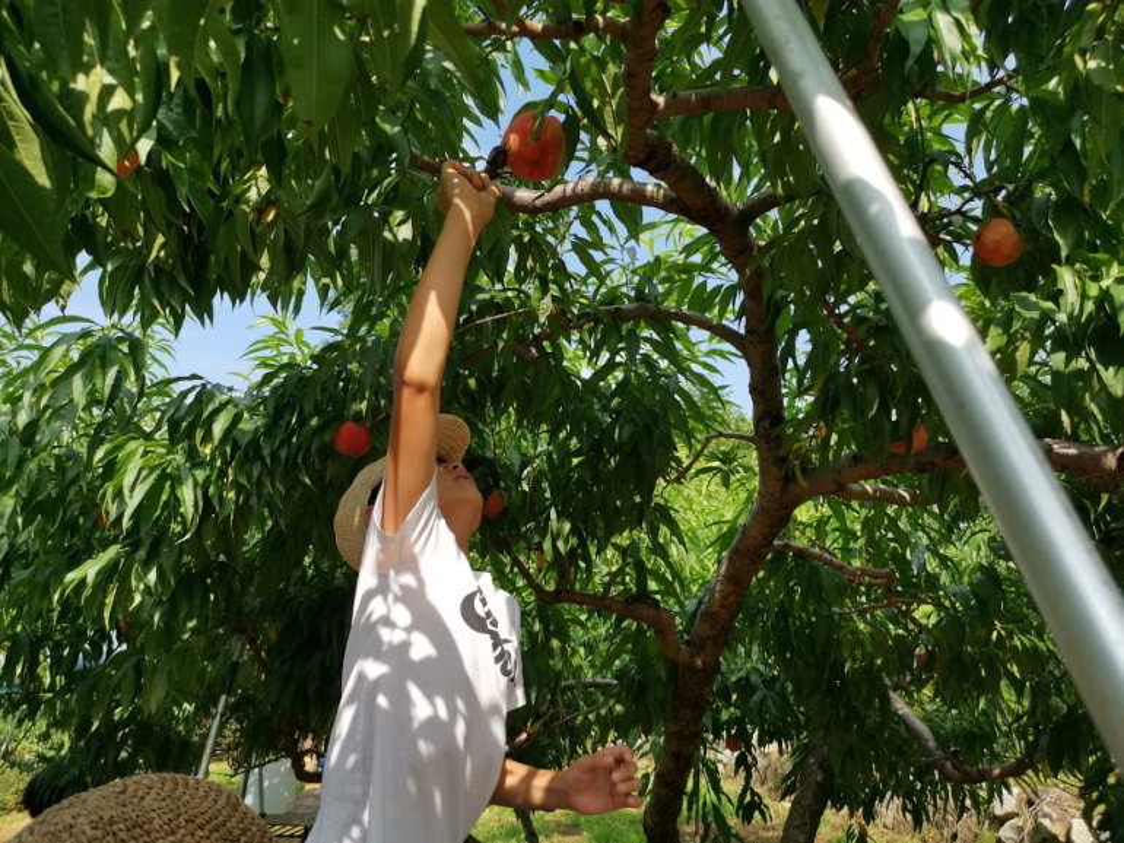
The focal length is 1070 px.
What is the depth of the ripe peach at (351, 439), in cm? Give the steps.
Endpoints: (332, 439), (370, 439)
True span ≈ 10.6 cm
Span in pixels = 370 − 332 = 38 px
Distance = focal length × true span / span in pixels = 1070 × 10.6 / 38 = 298.5 cm
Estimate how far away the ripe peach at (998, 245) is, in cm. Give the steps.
Endpoints: (972, 243), (1025, 243)
True span ≈ 10.9 cm
Span in pixels = 1025 − 972 = 53 px
Distance = focal length × true span / span in pixels = 1070 × 10.9 / 53 = 220.1 cm
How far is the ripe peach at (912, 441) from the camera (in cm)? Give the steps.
Endpoints: (891, 452), (924, 426)
True span ≈ 10.7 cm
Span in pixels = √((924 − 891)² + (452 − 426)²) = 42 px
Distance = focal length × true span / span in pixels = 1070 × 10.7 / 42 = 272.6 cm
